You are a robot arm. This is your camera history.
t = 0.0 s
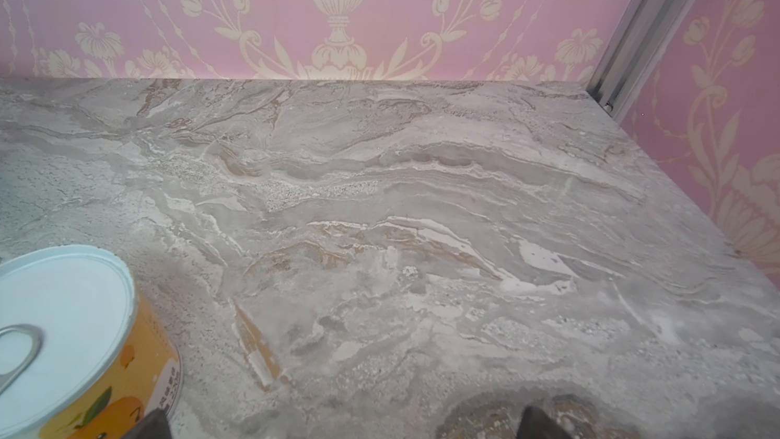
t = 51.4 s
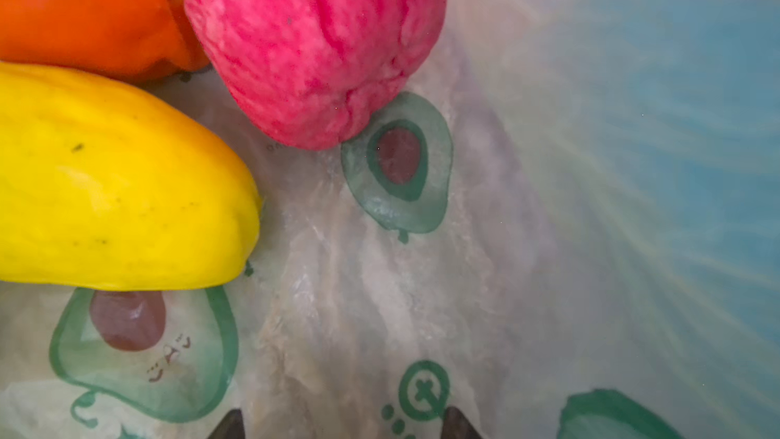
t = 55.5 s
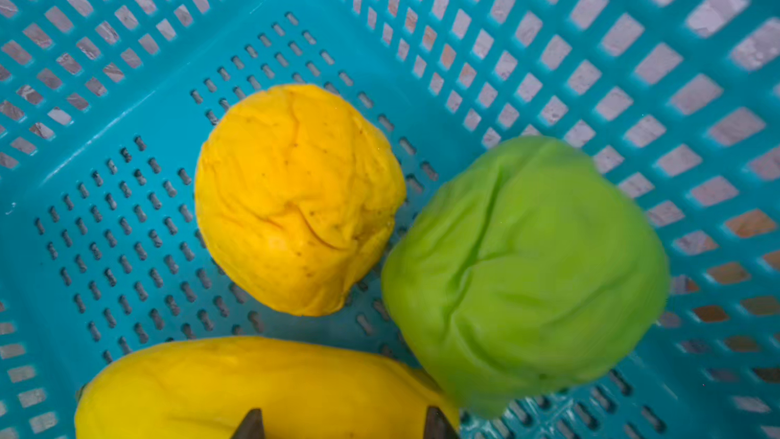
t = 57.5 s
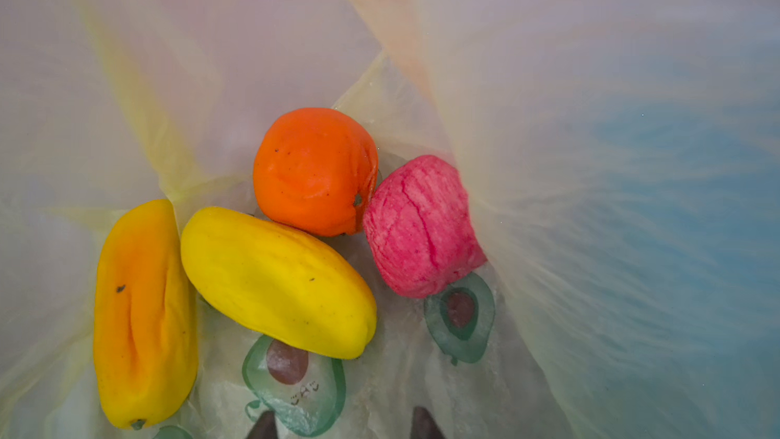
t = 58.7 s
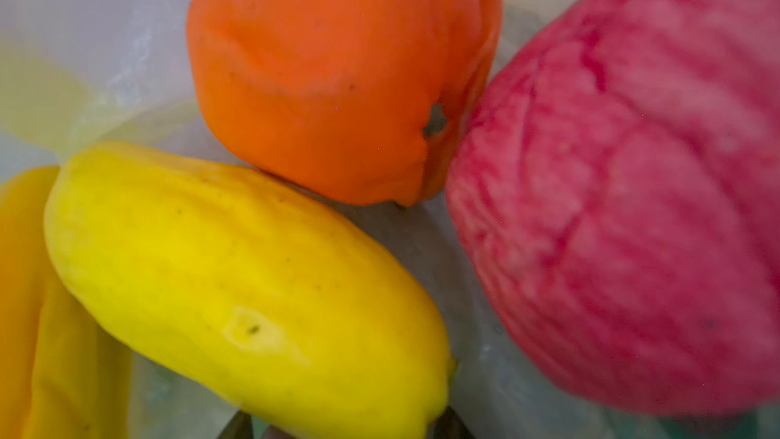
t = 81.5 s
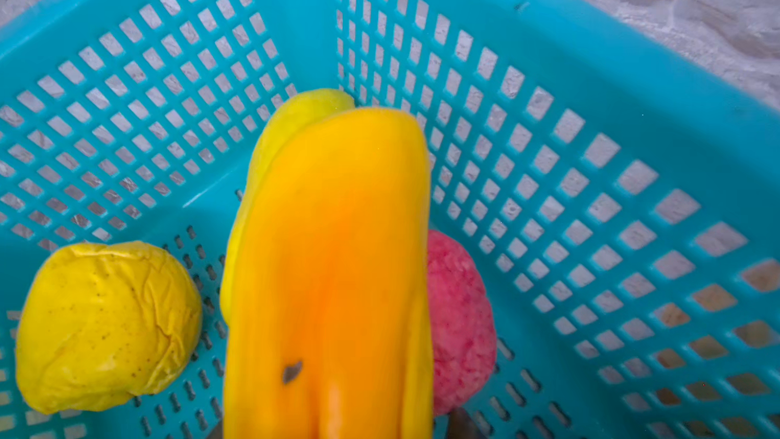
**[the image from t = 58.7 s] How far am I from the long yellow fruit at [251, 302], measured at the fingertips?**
The Euclidean distance from the gripper fingertips to the long yellow fruit at [251, 302] is 0.046 meters.

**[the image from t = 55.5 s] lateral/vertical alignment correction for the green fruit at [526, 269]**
The sideways and vertical offset from the gripper's axis to the green fruit at [526, 269] is 0.046 meters to the right and 0.041 meters up.

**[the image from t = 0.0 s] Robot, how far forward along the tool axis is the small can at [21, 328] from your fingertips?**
The gripper's remaining advance to be level with the small can at [21, 328] is 0.040 meters.

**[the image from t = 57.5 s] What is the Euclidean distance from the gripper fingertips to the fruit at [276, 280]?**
Distance from the claw tips to the fruit at [276, 280] is estimated at 0.093 meters.

